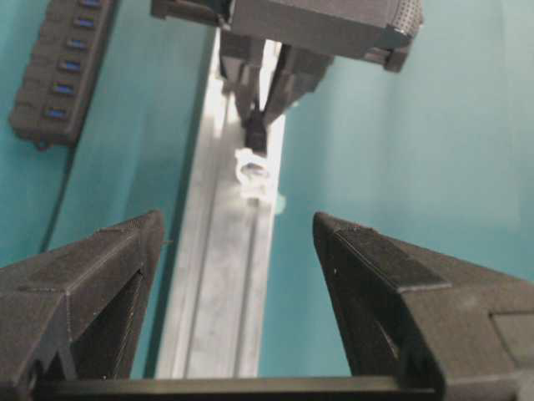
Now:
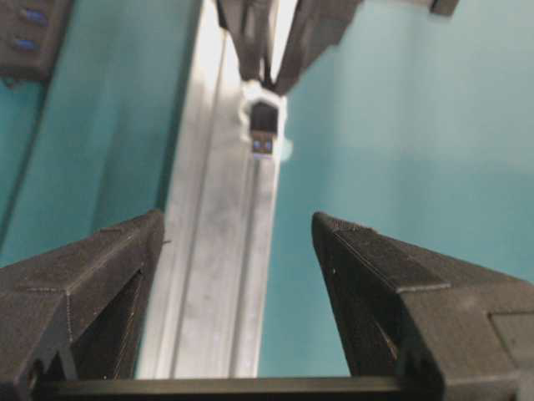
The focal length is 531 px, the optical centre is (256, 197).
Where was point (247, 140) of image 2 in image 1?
[245, 197]
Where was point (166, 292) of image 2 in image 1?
[176, 328]
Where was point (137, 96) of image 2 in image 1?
[151, 158]
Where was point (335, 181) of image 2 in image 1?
hidden
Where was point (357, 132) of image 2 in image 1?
[341, 188]
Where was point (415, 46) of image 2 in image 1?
[391, 113]
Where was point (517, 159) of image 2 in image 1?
[481, 211]
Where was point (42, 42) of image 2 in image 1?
[71, 113]
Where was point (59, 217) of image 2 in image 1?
hidden
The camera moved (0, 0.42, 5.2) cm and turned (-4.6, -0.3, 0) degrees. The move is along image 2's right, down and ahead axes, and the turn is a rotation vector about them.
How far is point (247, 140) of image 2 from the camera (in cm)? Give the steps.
Same point in image 1: (245, 197)
Lens distortion: small
Corrected for the turn = (245, 197) rotated by (4.6, 0.3, 0) degrees = (248, 154)
Parallax in y = 154 − 140 = 14 px
Pixels from centre = 154 − 197 = -43 px
Depth = (focal length × move down − pixels from centre × move ahead) ÷ parallax = (531 × 0.42 − (-43) × 5.2) ÷ 14 = (223.02 − (-223.6)) ÷ 14 = 446.62 ÷ 14 = 31.9 cm
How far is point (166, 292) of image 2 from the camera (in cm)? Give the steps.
Same point in image 1: (176, 328)
Lens distortion: small
Corrected for the turn = (176, 328) rotated by (4.6, 0.3, 0) degrees = (180, 283)
Parallax in x = 180 − 166 = 14 px
Pixels from centre = 180 − 256 = -76 px
Depth = (focal length × move right − pixels from centre × move ahead) ÷ parallax = (531 × 0 − (-76) × 5.2) ÷ 14 = (0 − (-395.2)) ÷ 14 = 395.2 ÷ 14 = 28.2 cm
